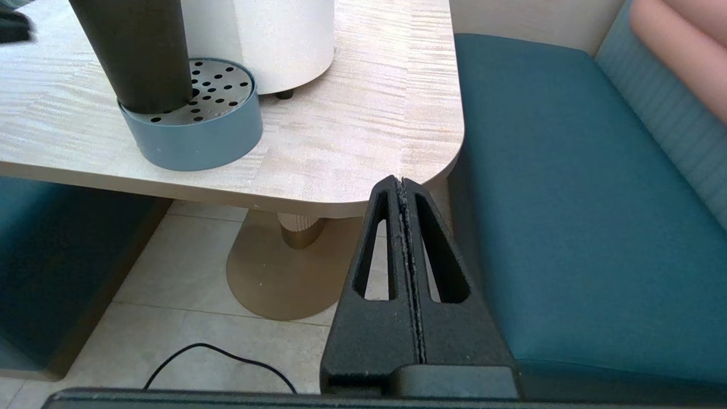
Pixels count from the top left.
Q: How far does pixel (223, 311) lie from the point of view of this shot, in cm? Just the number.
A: 101.2
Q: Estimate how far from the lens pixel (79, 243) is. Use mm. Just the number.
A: 843
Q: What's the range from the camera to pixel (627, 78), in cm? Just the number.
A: 114.5
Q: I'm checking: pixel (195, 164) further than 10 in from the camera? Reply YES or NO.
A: YES
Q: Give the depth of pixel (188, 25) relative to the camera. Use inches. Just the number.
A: 14.1
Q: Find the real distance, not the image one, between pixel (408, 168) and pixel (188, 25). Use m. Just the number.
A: 0.260
